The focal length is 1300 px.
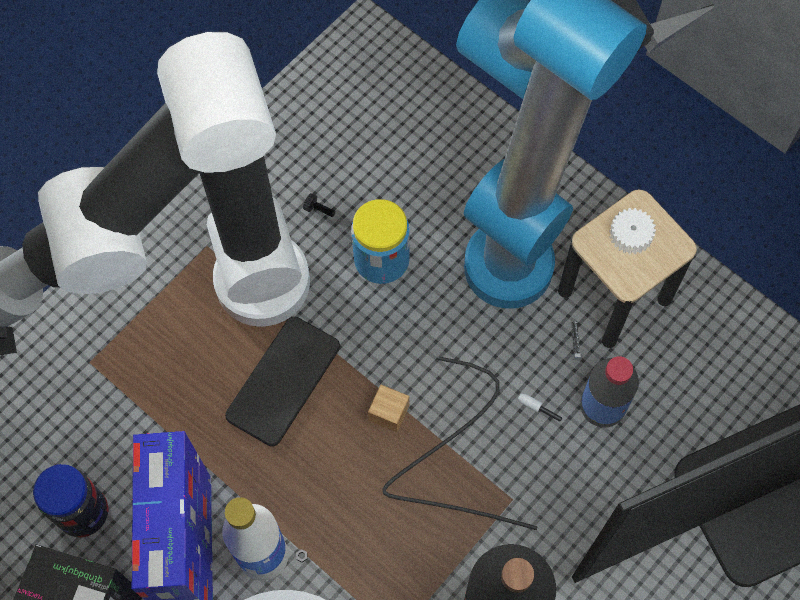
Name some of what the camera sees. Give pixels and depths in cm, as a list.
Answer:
- box (170, 519): 135.7 cm
- bolt (316, 205): 169.9 cm

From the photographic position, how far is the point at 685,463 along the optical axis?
61.81 inches

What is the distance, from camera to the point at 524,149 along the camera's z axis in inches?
54.40

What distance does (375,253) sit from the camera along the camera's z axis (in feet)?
5.20

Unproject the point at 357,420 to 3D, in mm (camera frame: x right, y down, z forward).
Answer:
(-53, 149, 1604)

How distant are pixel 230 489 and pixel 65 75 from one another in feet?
5.17

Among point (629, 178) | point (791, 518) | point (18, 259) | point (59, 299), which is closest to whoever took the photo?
point (18, 259)

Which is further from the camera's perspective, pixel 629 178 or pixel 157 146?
pixel 629 178

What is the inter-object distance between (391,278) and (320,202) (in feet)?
0.50

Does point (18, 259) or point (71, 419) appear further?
point (71, 419)

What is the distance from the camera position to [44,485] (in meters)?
1.46

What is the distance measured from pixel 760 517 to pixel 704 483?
0.41 metres

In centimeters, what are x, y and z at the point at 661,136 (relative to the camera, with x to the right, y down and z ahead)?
(56.4, -35.2, 279.6)

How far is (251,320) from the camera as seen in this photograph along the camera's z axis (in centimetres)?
163.1

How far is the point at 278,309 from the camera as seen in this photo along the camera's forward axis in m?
1.62

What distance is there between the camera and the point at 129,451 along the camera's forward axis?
159.2 centimetres

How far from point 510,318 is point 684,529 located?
1.183ft

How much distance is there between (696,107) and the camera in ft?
9.26
